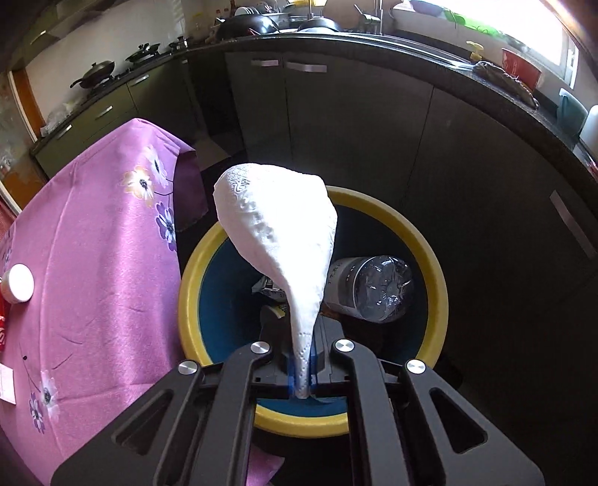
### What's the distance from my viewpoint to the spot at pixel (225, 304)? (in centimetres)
Around 24.0cm

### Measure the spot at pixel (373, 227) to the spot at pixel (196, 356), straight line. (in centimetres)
Around 20.4cm

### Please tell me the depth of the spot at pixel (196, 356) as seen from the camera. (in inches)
Around 5.9in

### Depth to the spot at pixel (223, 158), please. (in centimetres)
Around 134.4cm

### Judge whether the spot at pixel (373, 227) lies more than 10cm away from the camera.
Yep

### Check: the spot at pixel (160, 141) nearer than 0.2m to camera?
Nope

